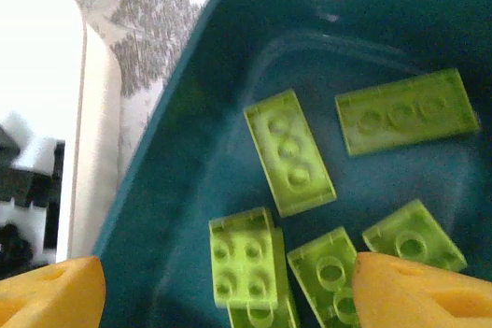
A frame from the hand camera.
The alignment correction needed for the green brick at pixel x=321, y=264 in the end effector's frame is 1.8 inches right and 2.4 inches down.
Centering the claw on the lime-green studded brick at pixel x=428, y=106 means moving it 4.2 inches right and 0.2 inches up.
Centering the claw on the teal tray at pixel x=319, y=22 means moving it 2.2 inches right and 1.6 inches up.
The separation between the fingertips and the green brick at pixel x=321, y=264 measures 3.9 inches.
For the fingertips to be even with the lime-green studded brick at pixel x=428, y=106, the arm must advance 4.2 inches.
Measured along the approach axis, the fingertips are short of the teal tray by 5.9 inches.
